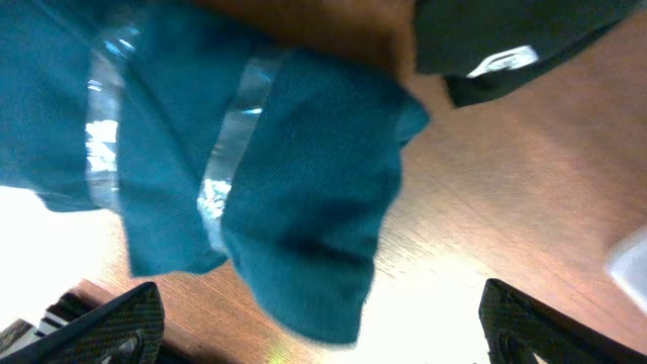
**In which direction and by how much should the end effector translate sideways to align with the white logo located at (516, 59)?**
Looks like 8.1 centimetres to the right.

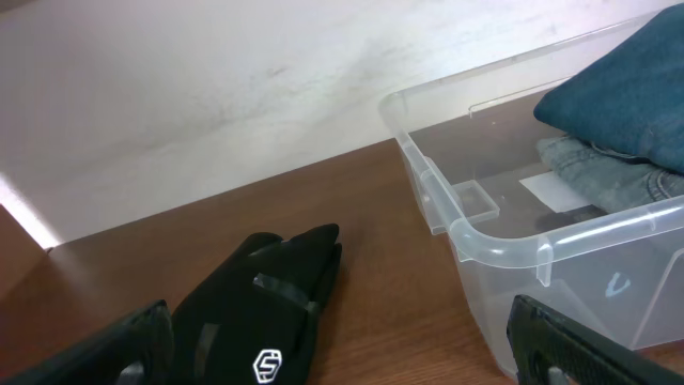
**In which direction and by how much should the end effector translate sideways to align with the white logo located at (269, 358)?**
Looks like 5.2 centimetres to the left.

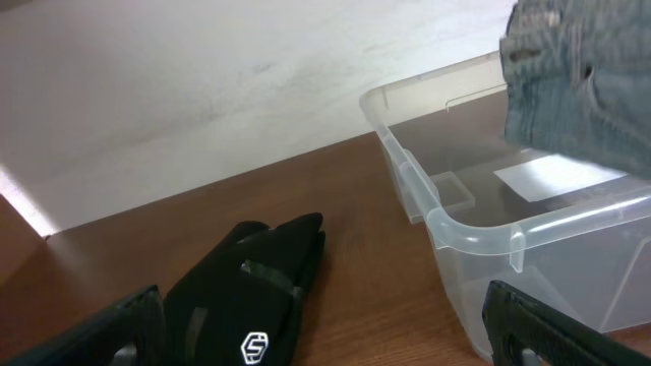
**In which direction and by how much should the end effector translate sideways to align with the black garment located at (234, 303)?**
Looks like 7.5 centimetres to the left.

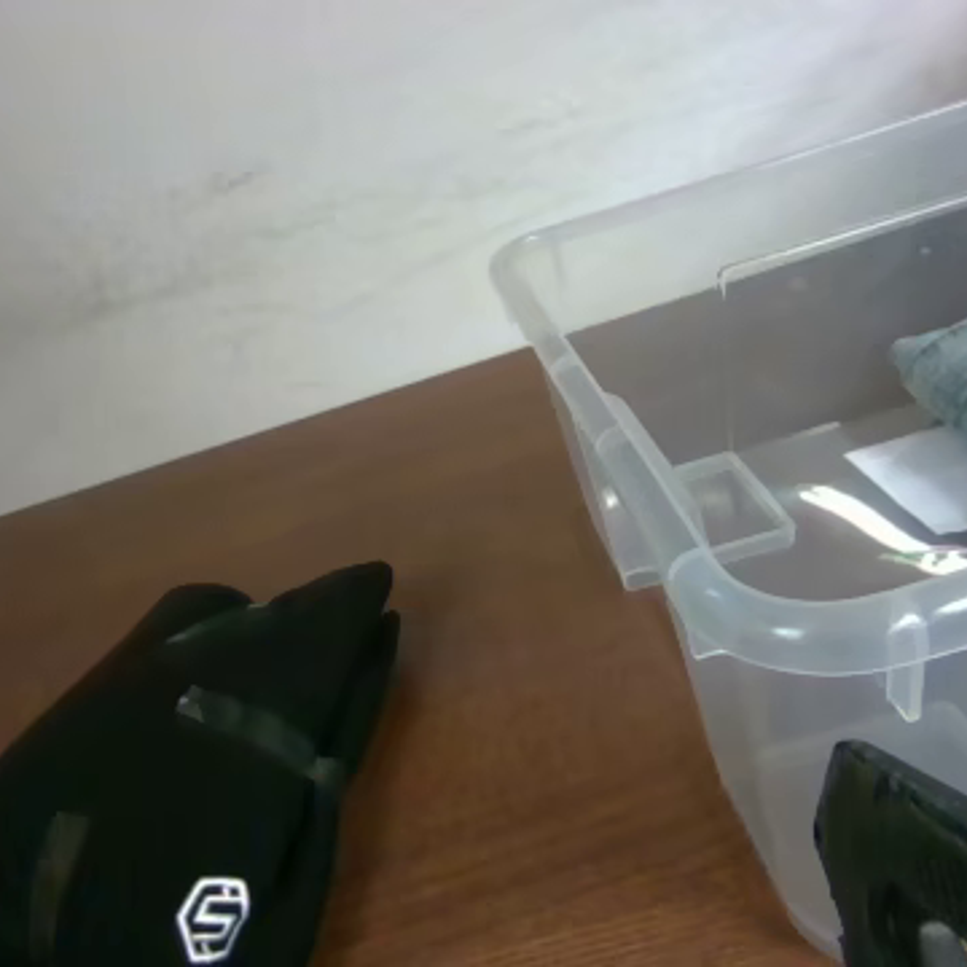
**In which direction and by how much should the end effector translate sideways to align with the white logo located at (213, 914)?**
Looks like 5.3 centimetres to the left.

